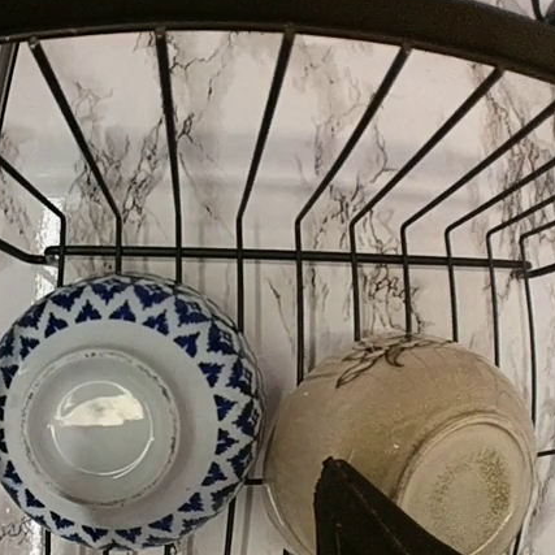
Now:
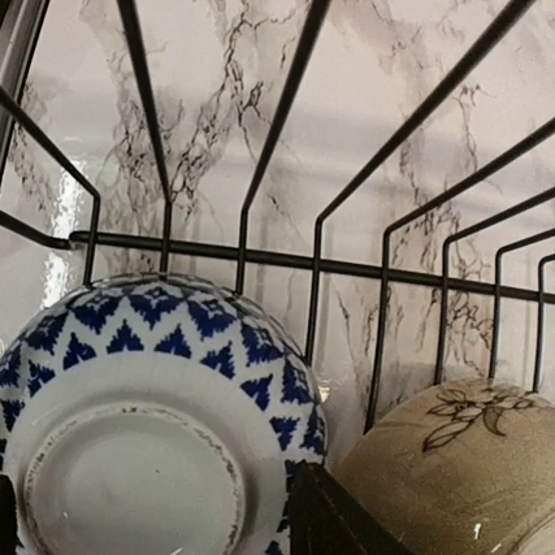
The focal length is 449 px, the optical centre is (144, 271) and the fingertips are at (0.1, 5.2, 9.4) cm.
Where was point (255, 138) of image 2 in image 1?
[189, 160]
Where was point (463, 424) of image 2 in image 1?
[369, 362]
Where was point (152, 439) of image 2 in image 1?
[108, 376]
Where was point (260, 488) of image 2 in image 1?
[193, 412]
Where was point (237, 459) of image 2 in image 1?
[169, 386]
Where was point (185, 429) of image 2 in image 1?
[130, 365]
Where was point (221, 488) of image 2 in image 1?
[160, 408]
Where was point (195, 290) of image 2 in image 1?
[141, 279]
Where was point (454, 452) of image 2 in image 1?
[361, 384]
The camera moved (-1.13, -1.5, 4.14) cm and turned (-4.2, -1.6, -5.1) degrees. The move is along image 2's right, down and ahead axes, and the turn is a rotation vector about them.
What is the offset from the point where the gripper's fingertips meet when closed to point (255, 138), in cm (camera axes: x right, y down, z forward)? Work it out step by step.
In image 1: (189, 160)
Lens distortion: too large to triangulate
Estimated depth: about 17.8 cm
Right of the camera: about 4.6 cm
Down from the camera: about -5.5 cm
Offset = (right, down, depth) - fingertips = (4.6, -5.5, 17.8) - (0.1, 5.2, 9.4) = (4.5, -10.7, 8.4) cm
Between the fingers? no
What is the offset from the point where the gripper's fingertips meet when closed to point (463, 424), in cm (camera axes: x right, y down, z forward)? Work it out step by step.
In image 1: (369, 362)
Lens distortion: too large to triangulate
Estimated depth: about 10.1 cm
Right of the camera: about 9.2 cm
Down from the camera: about 4.4 cm
Offset = (right, down, depth) - fingertips = (9.2, 4.4, 10.1) - (0.1, 5.2, 9.4) = (9.1, -0.8, 0.7) cm
Between the fingers? no
